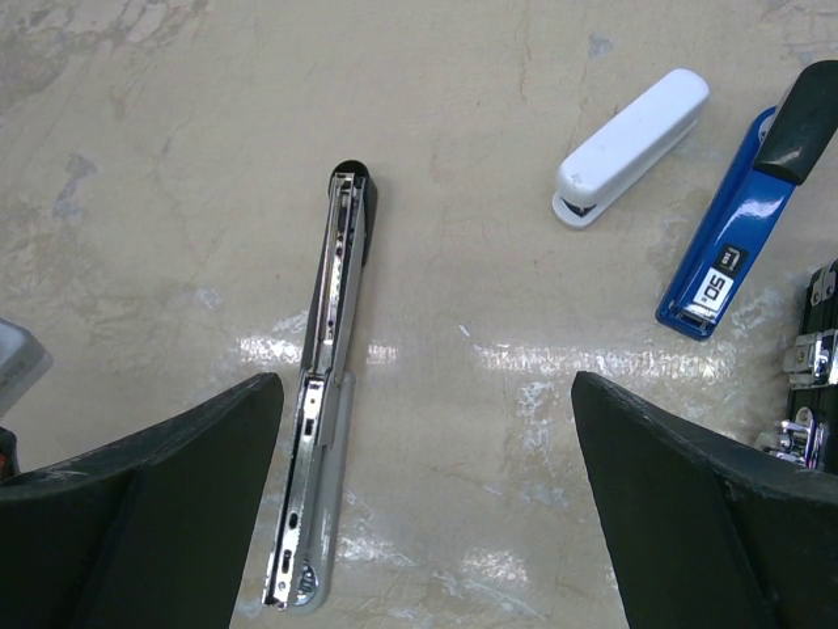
<question>Is the fingertip distance to the blue stapler shorter than 0.35 metres? (yes/no)</question>
<answer>Yes</answer>
